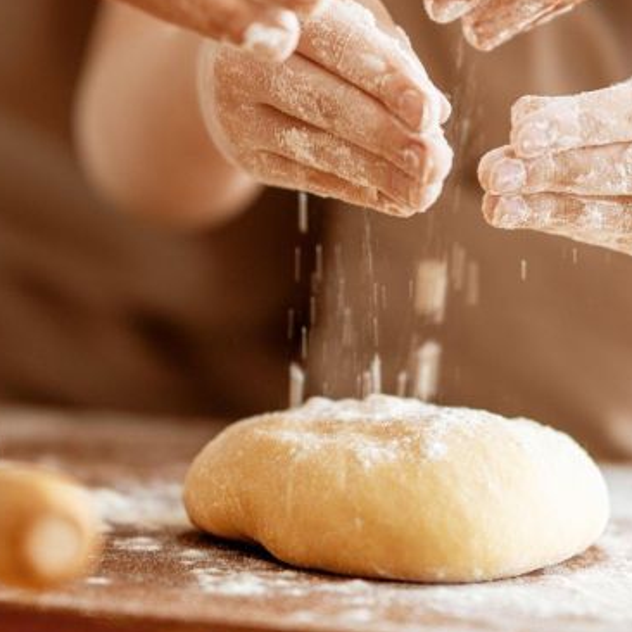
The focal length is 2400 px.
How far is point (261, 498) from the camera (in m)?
0.722
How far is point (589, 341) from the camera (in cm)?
93.0
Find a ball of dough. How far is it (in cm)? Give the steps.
Location: (399, 489)
Edges: (189, 479), (606, 503)
Size in pixels = sqrt((606 - 189)^2 + (503 - 479)^2) = 418 px
Physical size: about 12.6 cm
Depth = focal length * physical size / size in pixels = 2400 * 12.6 / 418 = 72.3 cm
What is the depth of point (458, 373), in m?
0.951
